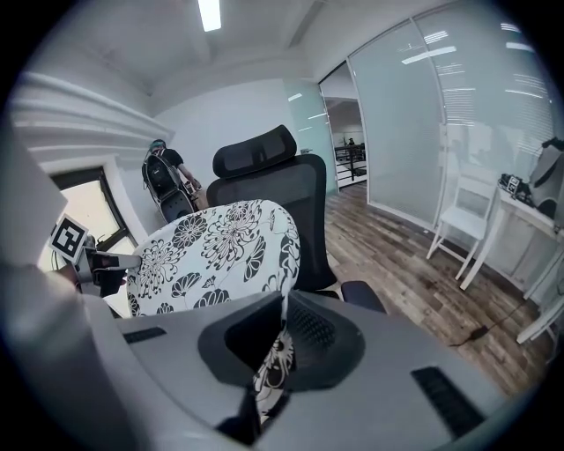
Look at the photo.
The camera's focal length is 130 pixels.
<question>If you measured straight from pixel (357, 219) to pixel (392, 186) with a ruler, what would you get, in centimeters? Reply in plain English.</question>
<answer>A string stretched from pixel (357, 219) to pixel (392, 186) would measure 67 cm.</answer>
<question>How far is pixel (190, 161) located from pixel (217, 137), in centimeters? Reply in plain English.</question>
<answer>A string stretched from pixel (190, 161) to pixel (217, 137) would measure 58 cm.</answer>
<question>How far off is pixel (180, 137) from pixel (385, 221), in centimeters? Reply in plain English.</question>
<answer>Measured point to point, pixel (385, 221) and pixel (180, 137) are 327 cm apart.</answer>
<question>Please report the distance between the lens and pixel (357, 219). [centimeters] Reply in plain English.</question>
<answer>The range from the camera to pixel (357, 219) is 166 cm.</answer>
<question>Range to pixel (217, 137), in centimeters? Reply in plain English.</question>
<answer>From the lens, pixel (217, 137) is about 178 cm away.</answer>
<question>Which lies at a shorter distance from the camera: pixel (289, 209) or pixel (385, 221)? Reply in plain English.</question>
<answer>For pixel (289, 209) versus pixel (385, 221), closer to the camera is pixel (289, 209).</answer>
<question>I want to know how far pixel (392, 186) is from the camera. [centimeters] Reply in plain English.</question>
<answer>Relative to the camera, pixel (392, 186) sits at a depth of 144 cm.</answer>
